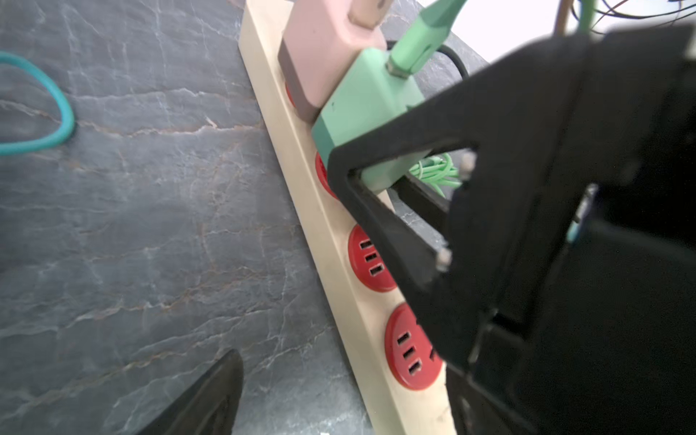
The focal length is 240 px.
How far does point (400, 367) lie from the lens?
0.12 meters

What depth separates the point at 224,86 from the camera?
0.15m

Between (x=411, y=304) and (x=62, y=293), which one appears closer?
(x=411, y=304)

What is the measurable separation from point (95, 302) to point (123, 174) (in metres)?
0.05

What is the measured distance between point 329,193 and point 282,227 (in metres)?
0.04

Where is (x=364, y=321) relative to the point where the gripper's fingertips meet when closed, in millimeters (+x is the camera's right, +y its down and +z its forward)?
(9, -4, 24)

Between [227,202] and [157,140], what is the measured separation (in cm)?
4.3

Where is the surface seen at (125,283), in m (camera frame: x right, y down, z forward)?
(-0.091, 0.025, 0.100)

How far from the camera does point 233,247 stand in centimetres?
12.5

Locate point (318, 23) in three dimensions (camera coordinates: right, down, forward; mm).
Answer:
(-10, -71, 94)

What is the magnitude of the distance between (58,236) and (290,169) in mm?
98

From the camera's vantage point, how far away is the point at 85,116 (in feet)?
0.35

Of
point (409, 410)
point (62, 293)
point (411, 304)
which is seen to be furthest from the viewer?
point (409, 410)

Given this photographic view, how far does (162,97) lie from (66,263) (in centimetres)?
8.4

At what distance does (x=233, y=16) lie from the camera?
0.16 meters

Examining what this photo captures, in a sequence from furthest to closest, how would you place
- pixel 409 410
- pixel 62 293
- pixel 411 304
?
pixel 409 410, pixel 62 293, pixel 411 304

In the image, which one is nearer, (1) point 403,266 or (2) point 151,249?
(1) point 403,266

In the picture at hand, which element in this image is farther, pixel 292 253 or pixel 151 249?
pixel 292 253

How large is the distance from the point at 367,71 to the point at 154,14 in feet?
0.45

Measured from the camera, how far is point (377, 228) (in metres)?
0.08

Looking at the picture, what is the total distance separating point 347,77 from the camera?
9.5 centimetres

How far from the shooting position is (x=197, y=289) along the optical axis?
0.11m

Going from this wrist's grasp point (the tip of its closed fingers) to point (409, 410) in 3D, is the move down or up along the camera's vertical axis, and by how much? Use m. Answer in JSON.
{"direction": "down", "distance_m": 0.036}

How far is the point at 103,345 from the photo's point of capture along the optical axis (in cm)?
9.3

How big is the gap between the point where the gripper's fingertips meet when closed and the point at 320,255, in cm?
5.3

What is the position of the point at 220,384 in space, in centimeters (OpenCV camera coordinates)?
(-4.0, 4.9, 7.8)

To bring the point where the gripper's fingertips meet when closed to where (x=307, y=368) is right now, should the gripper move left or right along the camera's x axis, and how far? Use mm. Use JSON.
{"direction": "left", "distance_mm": 20}
